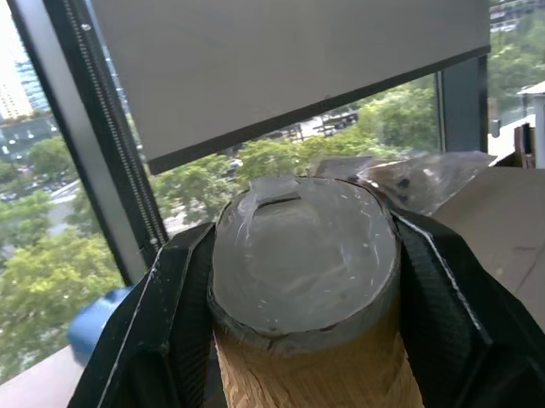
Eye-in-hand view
Distance of the surface at (160, 154) from the lens in centimetres?
=> 67.3 centimetres
Distance of the surface at (424, 179) from the lens in centimetres?
=> 63.8 centimetres
Distance of the surface at (268, 250) from the lens in centimetres?
=> 8.3 centimetres
Distance of the surface at (149, 230) from the lens in centimetres?
=> 68.5 centimetres
